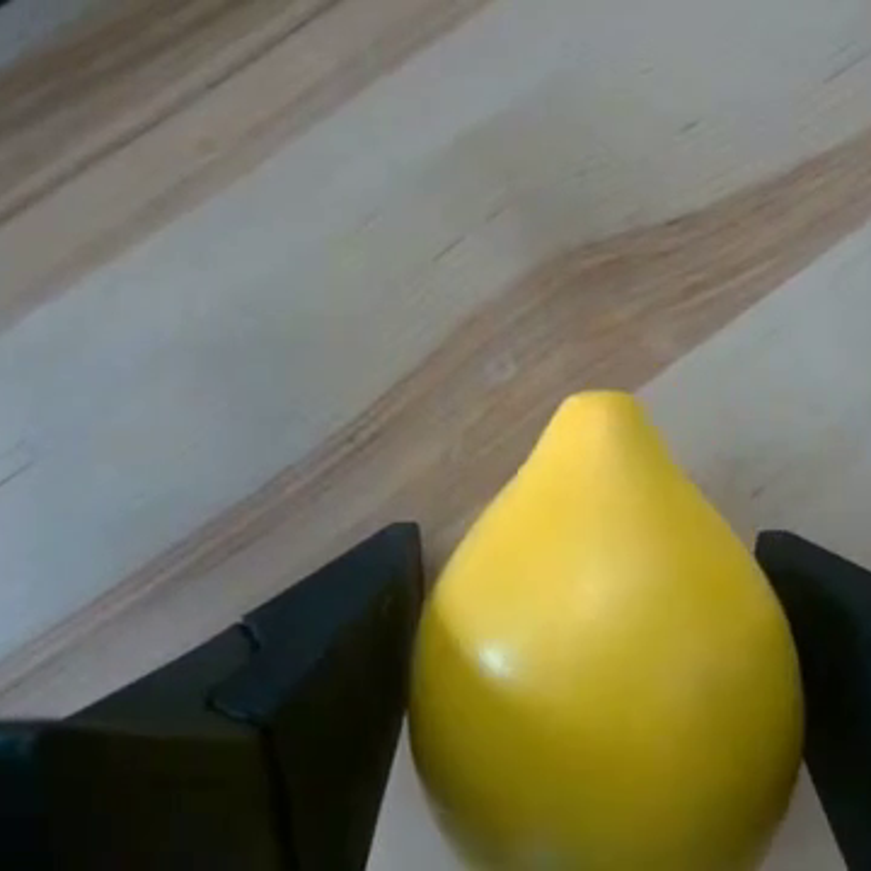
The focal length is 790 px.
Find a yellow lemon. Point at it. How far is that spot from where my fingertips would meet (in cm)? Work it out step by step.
Where the fingertips would meet: pixel (595, 579), depth ≈ 11.0 cm
Yellow lemon: pixel (606, 693), depth ≈ 7.3 cm
Forward = object depth - fingertip depth = 7.3 - 11.0 = -3.7 cm
Right of the fingertips ≈ -0.2 cm
Down from the fingertips ≈ 0.4 cm
Total distance = √(forward² + right² + down²) = √((-3.7)² + (-0.2)² + 0.4²) = 3.7 cm
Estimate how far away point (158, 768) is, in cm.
4.4
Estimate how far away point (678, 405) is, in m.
0.115
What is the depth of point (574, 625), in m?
0.075
